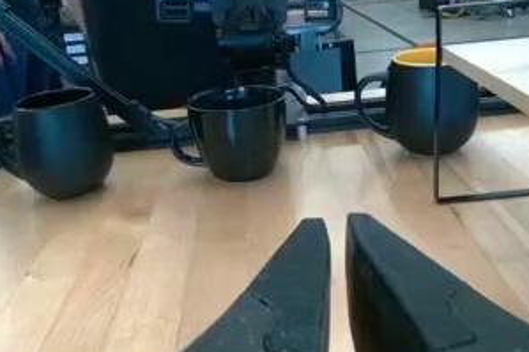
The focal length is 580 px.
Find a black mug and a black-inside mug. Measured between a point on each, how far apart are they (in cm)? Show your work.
Black mug: pixel (57, 154), depth ≈ 60.2 cm
Black-inside mug: pixel (234, 115), depth ≈ 59.2 cm
Gap across the image ≈ 19.0 cm
Depth gap = 60.2 − 59.2 = 1.0 cm
Straight-line distance = √(gap across the image² + depth gap²) = √(19.0² + 1.0²) = 19.0 cm
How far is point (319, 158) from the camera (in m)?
0.671
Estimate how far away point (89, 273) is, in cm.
47.6
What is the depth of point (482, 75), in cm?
40.7
